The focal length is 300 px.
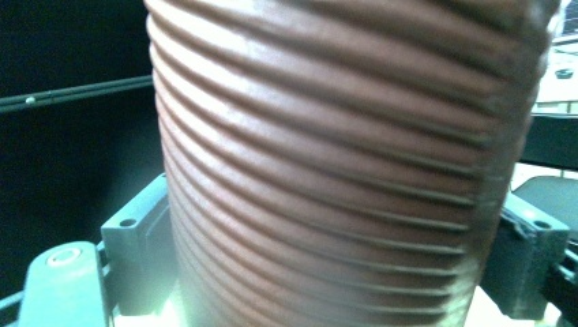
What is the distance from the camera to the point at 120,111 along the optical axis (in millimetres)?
1183

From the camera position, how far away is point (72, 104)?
3.477 feet

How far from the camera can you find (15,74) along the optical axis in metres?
0.921

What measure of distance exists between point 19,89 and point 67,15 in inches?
11.20

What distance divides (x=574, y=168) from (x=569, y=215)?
202 millimetres

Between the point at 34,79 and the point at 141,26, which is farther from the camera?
the point at 141,26

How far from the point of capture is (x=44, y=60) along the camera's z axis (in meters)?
0.963

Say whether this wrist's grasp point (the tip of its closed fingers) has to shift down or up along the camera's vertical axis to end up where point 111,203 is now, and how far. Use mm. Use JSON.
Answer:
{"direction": "down", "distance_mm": 158}

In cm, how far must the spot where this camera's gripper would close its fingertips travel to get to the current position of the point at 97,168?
127.5

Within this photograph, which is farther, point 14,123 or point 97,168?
point 97,168

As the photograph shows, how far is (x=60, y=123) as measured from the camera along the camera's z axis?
1040 millimetres

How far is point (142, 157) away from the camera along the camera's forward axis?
1.268m

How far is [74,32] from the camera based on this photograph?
99.9cm

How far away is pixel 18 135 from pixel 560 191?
1857mm

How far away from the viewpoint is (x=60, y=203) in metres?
1.065

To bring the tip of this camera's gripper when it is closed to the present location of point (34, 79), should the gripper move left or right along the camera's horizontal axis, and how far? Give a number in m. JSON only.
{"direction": "left", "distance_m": 0.835}

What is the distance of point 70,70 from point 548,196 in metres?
1.720

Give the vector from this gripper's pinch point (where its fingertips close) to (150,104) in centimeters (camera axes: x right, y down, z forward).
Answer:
(-60.1, -26.0, 115.5)

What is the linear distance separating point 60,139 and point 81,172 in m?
0.136

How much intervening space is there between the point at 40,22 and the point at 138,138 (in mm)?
487

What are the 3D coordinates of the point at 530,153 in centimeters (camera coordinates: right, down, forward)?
(70.4, -2.9, 85.3)

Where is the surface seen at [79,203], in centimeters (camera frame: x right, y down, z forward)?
(-78.9, 15.3, 111.2)

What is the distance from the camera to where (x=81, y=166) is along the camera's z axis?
1101 millimetres

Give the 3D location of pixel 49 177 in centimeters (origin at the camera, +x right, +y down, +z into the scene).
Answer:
(-83.8, 5.1, 103.1)

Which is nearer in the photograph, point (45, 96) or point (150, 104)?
point (45, 96)
